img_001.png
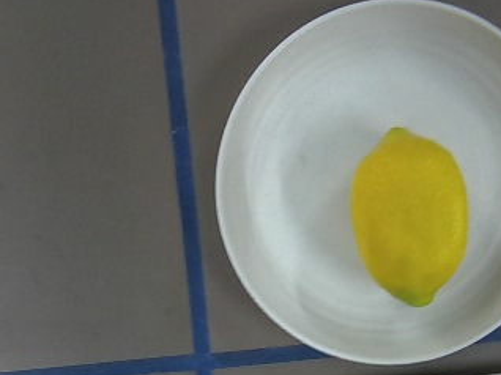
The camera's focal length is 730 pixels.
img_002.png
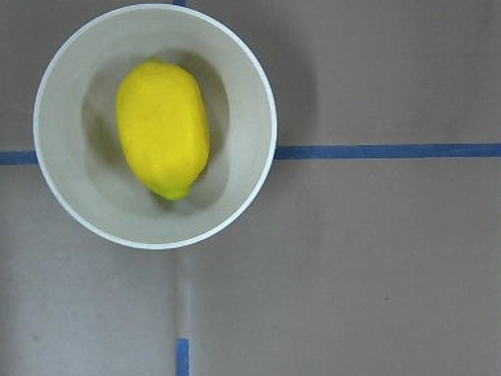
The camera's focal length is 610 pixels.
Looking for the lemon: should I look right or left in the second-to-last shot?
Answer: right
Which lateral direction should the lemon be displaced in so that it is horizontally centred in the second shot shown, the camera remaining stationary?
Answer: right
